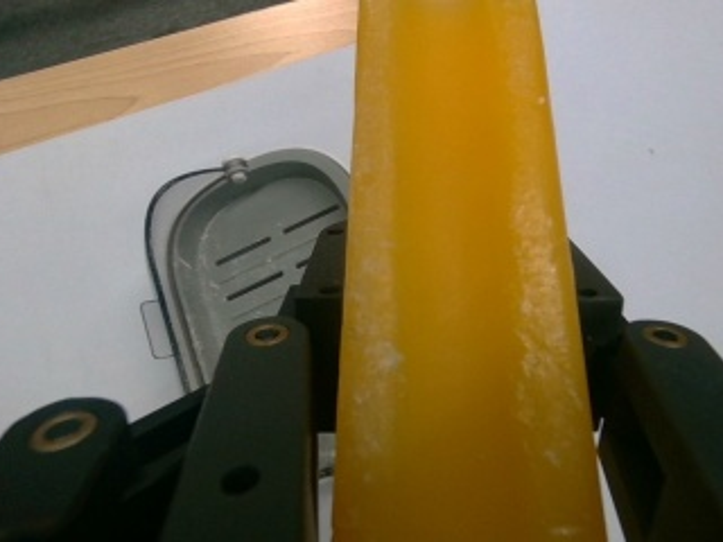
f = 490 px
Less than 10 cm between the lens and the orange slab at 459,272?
yes
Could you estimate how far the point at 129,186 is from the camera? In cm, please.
~24.4 cm
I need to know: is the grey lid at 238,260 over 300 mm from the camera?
no
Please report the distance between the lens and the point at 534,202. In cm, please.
~7.7 cm
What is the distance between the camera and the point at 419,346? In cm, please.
~7.1 cm
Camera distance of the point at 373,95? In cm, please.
~8.6 cm
